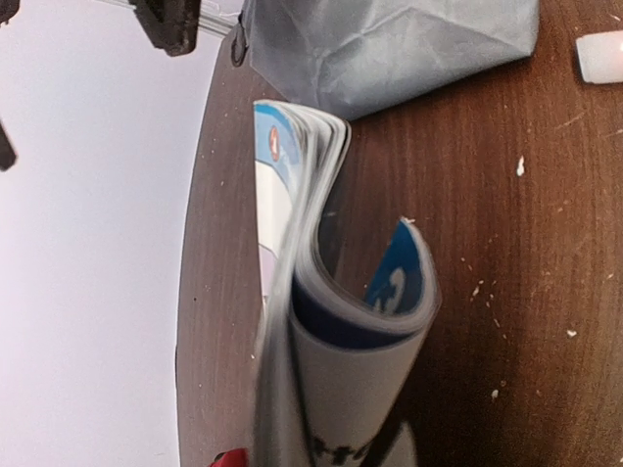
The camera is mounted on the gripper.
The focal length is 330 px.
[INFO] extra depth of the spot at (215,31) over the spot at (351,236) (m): 0.383
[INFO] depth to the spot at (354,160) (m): 0.219
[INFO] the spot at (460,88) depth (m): 0.156
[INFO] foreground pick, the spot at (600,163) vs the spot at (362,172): spot at (600,163)
